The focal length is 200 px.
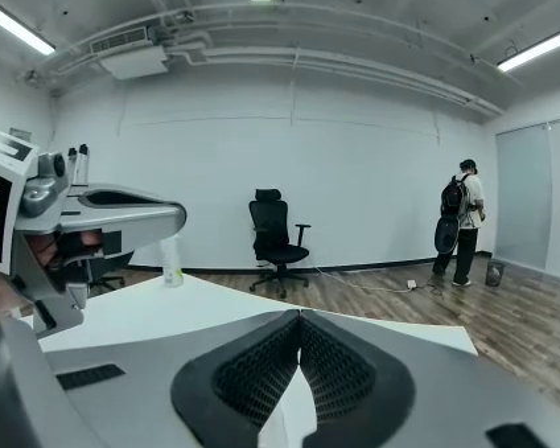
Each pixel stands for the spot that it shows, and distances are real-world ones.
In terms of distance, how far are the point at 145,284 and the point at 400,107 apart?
143.45 inches

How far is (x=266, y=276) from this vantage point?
2592 mm

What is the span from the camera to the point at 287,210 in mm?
2563

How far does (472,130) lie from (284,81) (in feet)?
11.893

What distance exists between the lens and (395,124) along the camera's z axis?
252.5cm

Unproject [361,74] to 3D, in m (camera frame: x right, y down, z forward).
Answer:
(1.052, -2.000, 2.103)

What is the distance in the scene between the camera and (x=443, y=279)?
2151 mm

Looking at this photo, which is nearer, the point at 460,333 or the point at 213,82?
the point at 460,333

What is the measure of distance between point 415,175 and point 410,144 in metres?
0.492

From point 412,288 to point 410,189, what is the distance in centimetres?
151.2

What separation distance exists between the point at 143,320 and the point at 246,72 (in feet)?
10.217

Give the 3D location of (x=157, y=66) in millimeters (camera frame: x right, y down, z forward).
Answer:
(-1723, -2083, 2044)

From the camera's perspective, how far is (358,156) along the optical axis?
101.12 inches

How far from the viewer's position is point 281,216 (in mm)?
2478

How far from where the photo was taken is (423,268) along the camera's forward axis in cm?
256.1

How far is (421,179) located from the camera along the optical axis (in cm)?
262.3

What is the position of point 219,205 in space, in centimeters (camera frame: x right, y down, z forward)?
(-80.0, -23.9, 259.7)

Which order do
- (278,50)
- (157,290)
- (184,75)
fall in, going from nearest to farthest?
(157,290) → (278,50) → (184,75)

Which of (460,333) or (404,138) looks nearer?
(460,333)

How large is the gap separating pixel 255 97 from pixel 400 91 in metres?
2.336

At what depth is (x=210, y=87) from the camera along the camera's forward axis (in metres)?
2.406

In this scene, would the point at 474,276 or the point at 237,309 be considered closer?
the point at 237,309

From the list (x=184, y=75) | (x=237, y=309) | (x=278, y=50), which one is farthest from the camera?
(x=184, y=75)
